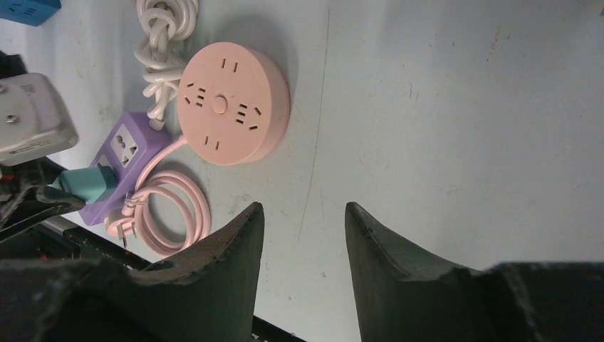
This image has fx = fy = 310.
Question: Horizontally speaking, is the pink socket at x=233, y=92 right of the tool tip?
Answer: No

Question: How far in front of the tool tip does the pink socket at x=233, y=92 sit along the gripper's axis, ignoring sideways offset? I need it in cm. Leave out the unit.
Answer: 12

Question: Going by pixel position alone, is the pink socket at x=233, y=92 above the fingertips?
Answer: Yes

